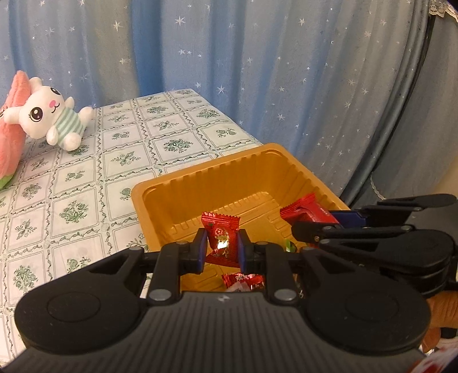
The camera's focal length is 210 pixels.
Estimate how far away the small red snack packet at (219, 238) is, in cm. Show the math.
Physical size: about 3.7 cm
Opposite edges: (219, 265), (220, 214)
Size in pixels = sqrt((220 - 219)^2 + (265 - 214)^2) = 51 px
Distance from the camera = focal length * physical size / size in pixels = 210 * 3.7 / 51 = 15.2 cm
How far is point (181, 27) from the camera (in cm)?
49.5
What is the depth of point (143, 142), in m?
0.385
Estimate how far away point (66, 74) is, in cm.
46.9
